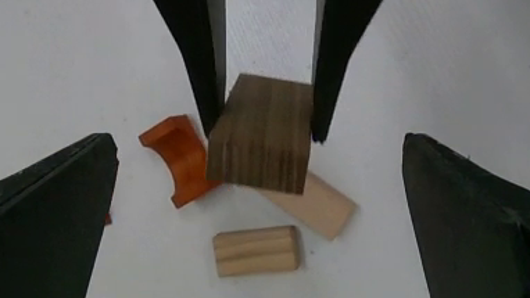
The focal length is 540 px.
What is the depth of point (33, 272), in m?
0.104
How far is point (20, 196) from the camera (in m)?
0.100
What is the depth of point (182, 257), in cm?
41.2
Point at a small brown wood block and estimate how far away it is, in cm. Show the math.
Location: (261, 136)
Edge pixels: (215, 125), (309, 140)
Size in pixels = sqrt((309 - 215)^2 + (140 - 125)^2) = 95 px
True size: about 3.0 cm
Distance = focal length * true size / size in pixels = 540 * 3.0 / 95 = 17.1 cm
